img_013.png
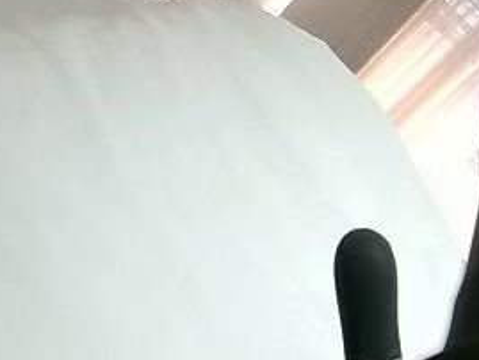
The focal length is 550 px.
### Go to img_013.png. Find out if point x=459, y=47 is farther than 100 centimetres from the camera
Yep

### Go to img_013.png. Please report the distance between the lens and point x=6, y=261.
It's about 32.8 centimetres away.

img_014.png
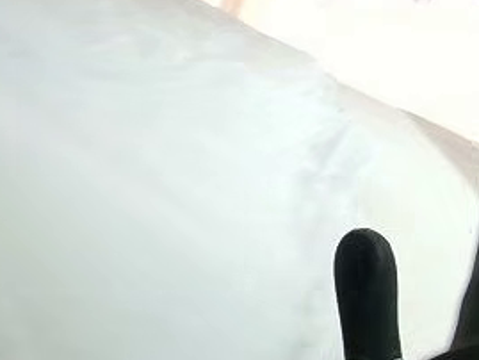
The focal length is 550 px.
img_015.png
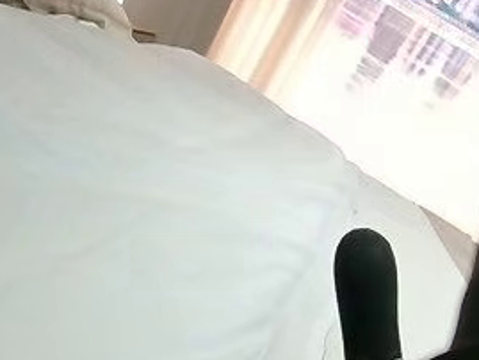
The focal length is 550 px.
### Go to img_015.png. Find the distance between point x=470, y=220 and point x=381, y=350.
Around 327.5 centimetres, point to point.

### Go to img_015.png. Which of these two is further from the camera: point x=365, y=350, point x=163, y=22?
Point x=163, y=22, it's more distant.

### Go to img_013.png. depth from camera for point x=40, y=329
Depth: 30.8 centimetres.

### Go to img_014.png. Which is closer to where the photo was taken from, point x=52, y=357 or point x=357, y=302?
Looks like point x=357, y=302.

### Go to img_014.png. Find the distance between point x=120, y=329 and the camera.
Roughly 26.9 centimetres.

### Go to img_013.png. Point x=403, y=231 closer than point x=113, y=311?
Nope

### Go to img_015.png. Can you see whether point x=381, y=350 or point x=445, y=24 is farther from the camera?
Point x=445, y=24, by depth.

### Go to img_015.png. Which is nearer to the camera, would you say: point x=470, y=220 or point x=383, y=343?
That would be point x=383, y=343.

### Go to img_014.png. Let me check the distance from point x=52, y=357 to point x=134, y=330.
approx 4.2 centimetres

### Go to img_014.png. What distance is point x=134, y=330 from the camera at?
It's roughly 27.1 centimetres from the lens.

